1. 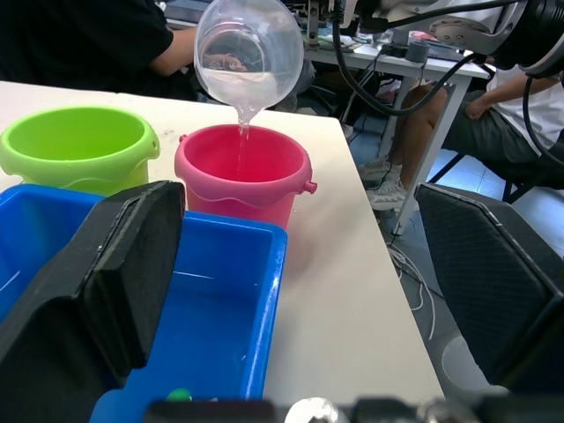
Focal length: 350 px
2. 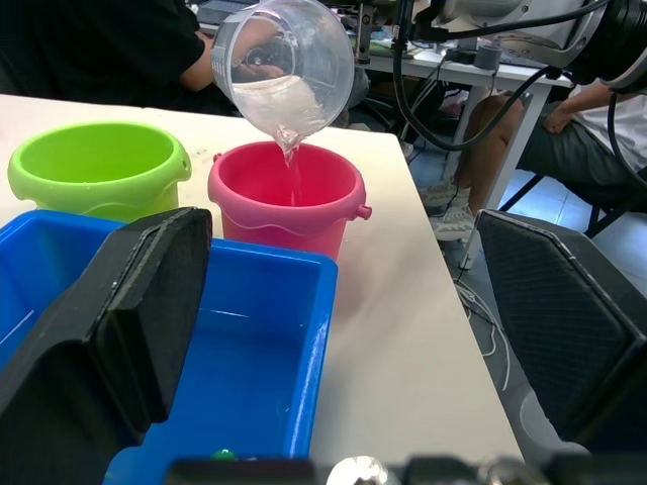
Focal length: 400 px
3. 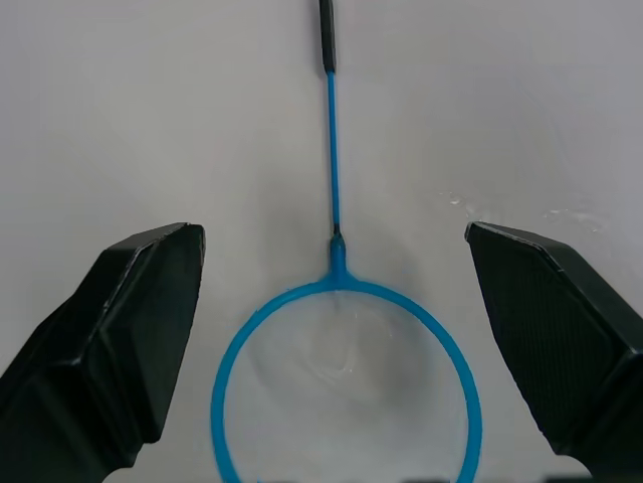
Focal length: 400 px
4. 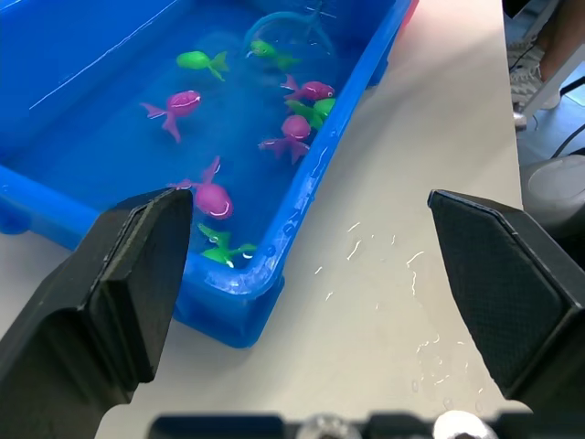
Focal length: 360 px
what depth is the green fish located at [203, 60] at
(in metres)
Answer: 0.259
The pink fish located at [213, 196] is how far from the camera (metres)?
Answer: 0.201
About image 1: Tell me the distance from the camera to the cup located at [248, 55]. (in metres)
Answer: 0.301
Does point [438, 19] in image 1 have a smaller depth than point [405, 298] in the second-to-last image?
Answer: Nope
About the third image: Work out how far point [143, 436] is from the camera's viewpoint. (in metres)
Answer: 0.067
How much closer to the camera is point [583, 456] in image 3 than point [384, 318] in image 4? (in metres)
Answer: 0.148
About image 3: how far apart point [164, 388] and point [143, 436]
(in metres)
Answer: 0.008
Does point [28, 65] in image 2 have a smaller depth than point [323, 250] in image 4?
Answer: Nope
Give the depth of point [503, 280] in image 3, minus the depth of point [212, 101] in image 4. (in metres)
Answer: -0.165
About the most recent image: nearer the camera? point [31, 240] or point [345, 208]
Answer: point [31, 240]
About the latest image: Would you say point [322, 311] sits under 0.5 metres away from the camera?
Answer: Yep
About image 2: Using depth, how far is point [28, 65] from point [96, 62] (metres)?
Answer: 0.132
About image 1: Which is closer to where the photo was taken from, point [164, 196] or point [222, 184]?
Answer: point [164, 196]
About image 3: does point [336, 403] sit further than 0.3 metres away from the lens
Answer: Nope
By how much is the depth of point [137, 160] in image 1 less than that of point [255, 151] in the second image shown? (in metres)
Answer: 0.045
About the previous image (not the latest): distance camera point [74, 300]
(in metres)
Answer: 0.061
